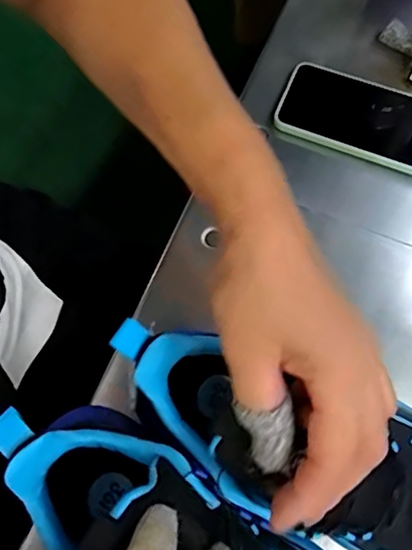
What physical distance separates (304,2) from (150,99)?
0.359 m

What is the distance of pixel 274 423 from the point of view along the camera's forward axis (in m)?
0.243

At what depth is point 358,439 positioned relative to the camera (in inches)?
9.00

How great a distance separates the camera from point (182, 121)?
242mm

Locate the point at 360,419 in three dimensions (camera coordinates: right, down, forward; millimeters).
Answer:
(62, 56, 224)

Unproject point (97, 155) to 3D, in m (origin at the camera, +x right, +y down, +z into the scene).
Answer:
(-0.097, -0.110, 0.480)

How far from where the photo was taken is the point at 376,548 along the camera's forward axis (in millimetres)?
312

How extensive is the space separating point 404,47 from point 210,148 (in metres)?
0.340

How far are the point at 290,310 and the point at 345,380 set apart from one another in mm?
34

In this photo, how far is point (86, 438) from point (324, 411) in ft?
0.432

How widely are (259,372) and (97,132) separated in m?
0.314

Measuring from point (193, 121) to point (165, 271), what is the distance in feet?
0.956

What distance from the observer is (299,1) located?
520mm

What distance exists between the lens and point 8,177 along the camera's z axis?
1.563 feet

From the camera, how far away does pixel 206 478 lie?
28.4cm

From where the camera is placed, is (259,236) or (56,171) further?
(56,171)

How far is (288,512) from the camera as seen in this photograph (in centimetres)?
24.5

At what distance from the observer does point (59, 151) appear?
47.7 cm

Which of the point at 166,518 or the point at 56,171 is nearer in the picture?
the point at 166,518

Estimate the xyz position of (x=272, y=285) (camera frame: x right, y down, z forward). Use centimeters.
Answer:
(2.8, 0.3, 22.5)
